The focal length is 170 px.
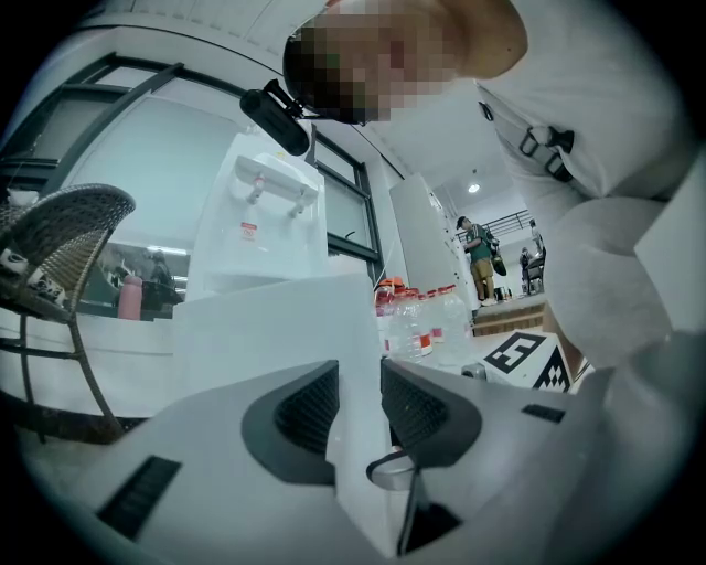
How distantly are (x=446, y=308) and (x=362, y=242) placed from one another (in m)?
1.11

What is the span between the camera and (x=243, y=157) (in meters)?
0.29

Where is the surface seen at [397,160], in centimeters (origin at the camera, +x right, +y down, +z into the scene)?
(68.1, -201.0, 241.0)

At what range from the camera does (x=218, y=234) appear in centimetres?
24.9

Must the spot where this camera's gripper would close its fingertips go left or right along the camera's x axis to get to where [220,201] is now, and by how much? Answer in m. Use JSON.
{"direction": "left", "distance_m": 0.271}

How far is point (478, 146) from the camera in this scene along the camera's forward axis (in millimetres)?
2085

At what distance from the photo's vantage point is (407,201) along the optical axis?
166.0 cm

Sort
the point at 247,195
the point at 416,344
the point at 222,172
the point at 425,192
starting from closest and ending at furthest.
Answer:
the point at 222,172 < the point at 247,195 < the point at 416,344 < the point at 425,192

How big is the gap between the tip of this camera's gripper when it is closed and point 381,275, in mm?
1637

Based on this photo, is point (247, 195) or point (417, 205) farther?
point (417, 205)

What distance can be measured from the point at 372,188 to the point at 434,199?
81.8cm

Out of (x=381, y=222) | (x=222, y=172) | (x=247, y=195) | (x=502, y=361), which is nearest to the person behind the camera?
(x=502, y=361)

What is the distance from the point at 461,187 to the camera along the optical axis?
17.057 feet

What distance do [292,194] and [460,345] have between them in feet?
3.74

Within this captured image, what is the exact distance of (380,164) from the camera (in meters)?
2.01

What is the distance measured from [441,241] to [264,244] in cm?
146.6

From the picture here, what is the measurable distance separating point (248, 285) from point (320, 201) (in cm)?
33.3

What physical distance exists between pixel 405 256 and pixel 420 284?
321mm

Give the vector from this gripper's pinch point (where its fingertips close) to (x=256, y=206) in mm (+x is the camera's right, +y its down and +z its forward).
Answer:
(-242, -223, 225)

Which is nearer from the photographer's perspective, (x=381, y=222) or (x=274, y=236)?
(x=274, y=236)

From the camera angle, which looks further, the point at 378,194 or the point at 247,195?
the point at 378,194

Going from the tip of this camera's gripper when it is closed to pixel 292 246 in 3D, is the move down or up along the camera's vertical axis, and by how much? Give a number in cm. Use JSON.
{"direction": "up", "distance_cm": 13.4}

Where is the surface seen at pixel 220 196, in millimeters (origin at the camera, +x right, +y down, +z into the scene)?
(-265, -160, 248)

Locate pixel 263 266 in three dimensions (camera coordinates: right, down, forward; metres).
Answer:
(-0.195, -0.028, 0.318)

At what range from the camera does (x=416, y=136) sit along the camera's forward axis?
2.01m

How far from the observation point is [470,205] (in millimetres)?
6283

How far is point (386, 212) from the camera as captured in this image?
5.952ft
